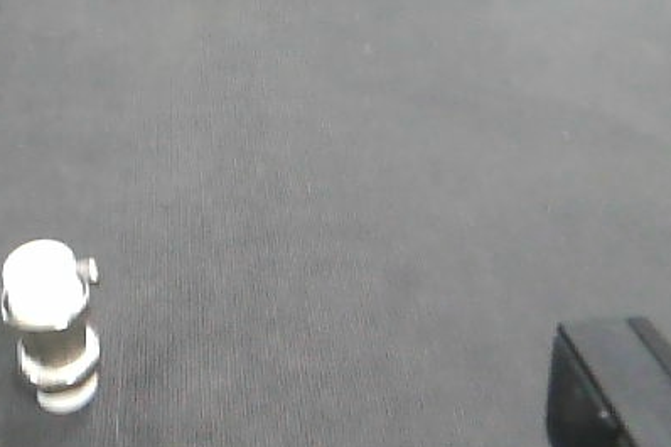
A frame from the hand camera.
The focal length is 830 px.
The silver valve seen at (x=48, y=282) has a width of four centimetres.
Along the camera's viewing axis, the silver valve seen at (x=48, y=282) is thirty-eight centimetres out.
